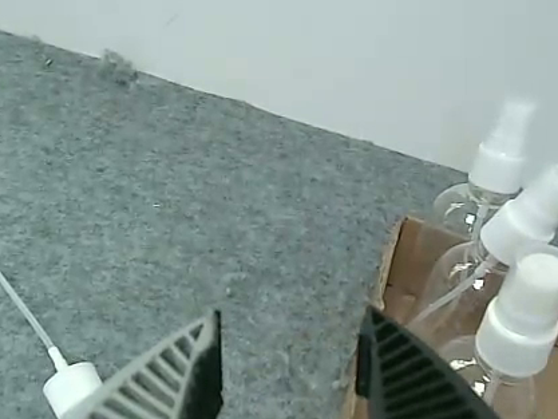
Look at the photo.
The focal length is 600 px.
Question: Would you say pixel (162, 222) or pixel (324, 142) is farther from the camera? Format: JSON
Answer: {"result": "pixel (324, 142)"}

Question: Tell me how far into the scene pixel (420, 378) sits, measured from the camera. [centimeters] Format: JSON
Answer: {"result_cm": 10.2}

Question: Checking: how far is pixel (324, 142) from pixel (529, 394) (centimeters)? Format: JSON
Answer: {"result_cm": 29.3}

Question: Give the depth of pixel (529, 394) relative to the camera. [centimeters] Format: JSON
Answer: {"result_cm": 20.2}

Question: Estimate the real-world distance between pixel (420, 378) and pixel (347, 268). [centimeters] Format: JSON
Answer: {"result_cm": 26.6}

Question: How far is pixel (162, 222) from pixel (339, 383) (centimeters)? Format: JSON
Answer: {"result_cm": 14.2}

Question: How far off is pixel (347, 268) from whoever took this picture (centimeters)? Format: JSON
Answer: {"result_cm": 36.7}

